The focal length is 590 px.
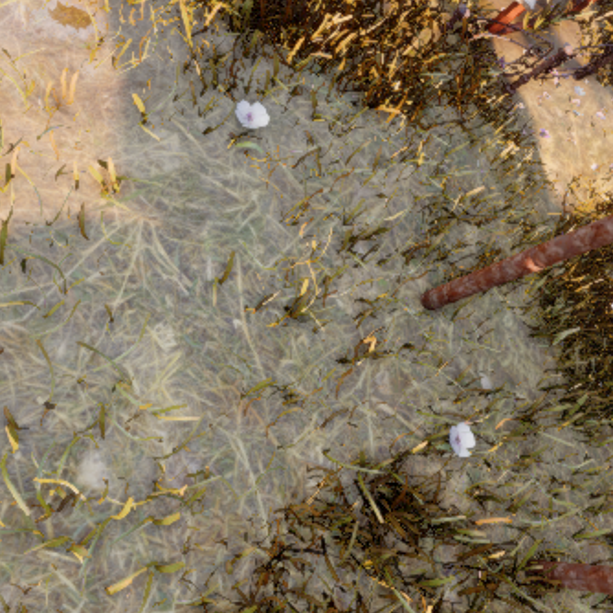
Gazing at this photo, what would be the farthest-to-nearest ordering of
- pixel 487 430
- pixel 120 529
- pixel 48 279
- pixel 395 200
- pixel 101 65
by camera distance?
1. pixel 395 200
2. pixel 487 430
3. pixel 101 65
4. pixel 48 279
5. pixel 120 529

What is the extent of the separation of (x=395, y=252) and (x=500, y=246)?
1472 mm

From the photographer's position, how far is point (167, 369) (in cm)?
371

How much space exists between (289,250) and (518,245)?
2.68m

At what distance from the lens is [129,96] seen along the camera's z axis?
4.21 metres

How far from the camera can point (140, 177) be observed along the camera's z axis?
4.06 metres

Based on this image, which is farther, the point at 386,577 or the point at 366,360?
the point at 366,360

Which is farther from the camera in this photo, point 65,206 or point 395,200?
point 395,200

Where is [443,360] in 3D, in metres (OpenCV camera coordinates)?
(1.10, 0.40, 4.70)

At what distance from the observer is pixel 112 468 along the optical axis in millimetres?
3425

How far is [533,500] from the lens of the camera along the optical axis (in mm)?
4732

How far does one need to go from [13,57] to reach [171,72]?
108cm

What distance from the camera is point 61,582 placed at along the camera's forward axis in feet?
10.5

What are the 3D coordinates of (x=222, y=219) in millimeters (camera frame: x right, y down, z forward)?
(-587, -645, 4194)

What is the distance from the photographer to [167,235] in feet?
13.1

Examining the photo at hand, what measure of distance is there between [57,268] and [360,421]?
2.17 metres

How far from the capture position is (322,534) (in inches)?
141

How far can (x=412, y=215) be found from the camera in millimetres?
5124

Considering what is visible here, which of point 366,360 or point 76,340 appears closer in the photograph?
point 76,340

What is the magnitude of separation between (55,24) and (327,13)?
220 cm

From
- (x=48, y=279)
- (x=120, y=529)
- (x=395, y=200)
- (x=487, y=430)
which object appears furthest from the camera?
(x=395, y=200)

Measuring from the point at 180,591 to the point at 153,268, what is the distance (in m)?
1.84

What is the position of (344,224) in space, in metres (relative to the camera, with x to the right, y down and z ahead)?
(0.31, -0.68, 4.64)
